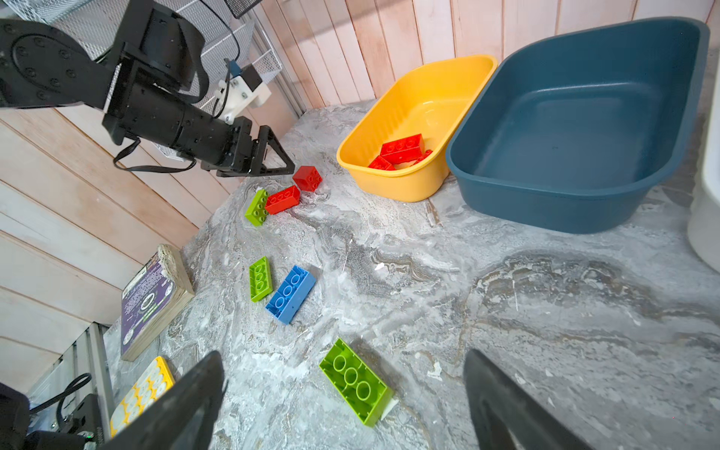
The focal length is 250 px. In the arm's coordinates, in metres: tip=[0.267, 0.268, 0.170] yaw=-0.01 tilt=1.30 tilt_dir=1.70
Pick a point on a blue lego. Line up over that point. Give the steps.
Blue lego: pixel (291, 294)
Going straight down, the gripper lands at: (437, 435)
Gap right in the image ~ -0.147 m
Gap up in the image ~ 0.140 m
Image right, in the arm's axes = (cos(yaw), sin(yaw)) = (cos(-0.01), sin(-0.01)) = (1.000, -0.010)
Image up, in the arm's axes = (-sin(yaw), cos(yaw)) = (0.010, 1.000)
Move = gap right * image right + gap up * image up = -0.147 * (1.000, -0.010) + 0.140 * (0.010, 1.000) = (-0.146, 0.141) m
Goal = tip + move = (0.267, 0.268) + (-0.146, 0.141) = (0.121, 0.409) m
Distance to move = sqrt((-0.146)**2 + 0.141**2) = 0.203 m
Lined up to begin with (within 0.02 m)? 0.203 >= 0.02, so no
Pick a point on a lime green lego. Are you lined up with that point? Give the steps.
Lime green lego: pixel (358, 385)
Going straight down, the gripper lands at: (437, 435)
Gap right in the image ~ -0.056 m
Gap up in the image ~ 0.033 m
Image right, in the arm's axes = (cos(yaw), sin(yaw)) = (cos(-0.01), sin(-0.01)) = (1.000, -0.010)
Image up, in the arm's axes = (-sin(yaw), cos(yaw)) = (0.010, 1.000)
Move = gap right * image right + gap up * image up = -0.056 * (1.000, -0.010) + 0.033 * (0.010, 1.000) = (-0.056, 0.034) m
Goal = tip + move = (0.267, 0.268) + (-0.056, 0.034) = (0.211, 0.302) m
Distance to move = sqrt((-0.056)**2 + 0.034**2) = 0.066 m
Lined up (within 0.02 m)? 0.066 >= 0.02, so no
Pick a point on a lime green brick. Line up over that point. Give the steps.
Lime green brick: pixel (256, 214)
Going straight down, the gripper lands at: (437, 435)
Gap right in the image ~ -0.259 m
Gap up in the image ~ 0.326 m
Image right, in the arm's axes = (cos(yaw), sin(yaw)) = (cos(-0.01), sin(-0.01)) = (1.000, -0.010)
Image up, in the arm's axes = (-sin(yaw), cos(yaw)) = (0.010, 1.000)
Move = gap right * image right + gap up * image up = -0.259 * (1.000, -0.010) + 0.326 * (0.010, 1.000) = (-0.256, 0.329) m
Goal = tip + move = (0.267, 0.268) + (-0.256, 0.329) = (0.011, 0.597) m
Distance to move = sqrt((-0.256)**2 + 0.329**2) = 0.417 m
Lined up to begin with (within 0.02 m)? 0.417 >= 0.02, so no
